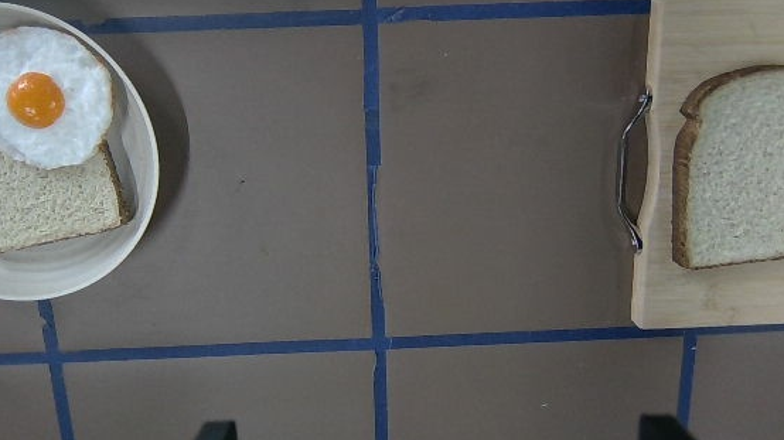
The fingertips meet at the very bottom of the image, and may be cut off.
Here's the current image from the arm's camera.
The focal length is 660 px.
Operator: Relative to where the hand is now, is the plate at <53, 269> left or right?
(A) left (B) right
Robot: A
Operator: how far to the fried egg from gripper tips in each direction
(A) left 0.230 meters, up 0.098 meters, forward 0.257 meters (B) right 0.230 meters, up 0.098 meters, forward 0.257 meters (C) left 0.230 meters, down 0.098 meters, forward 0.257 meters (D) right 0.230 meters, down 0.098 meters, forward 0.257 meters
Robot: A
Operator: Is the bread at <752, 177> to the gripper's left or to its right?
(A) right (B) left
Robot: A
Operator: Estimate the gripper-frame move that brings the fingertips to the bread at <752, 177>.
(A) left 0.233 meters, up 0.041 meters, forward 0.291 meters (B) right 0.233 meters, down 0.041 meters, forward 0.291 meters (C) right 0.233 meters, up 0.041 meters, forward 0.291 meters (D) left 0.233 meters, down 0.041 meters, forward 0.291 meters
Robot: C
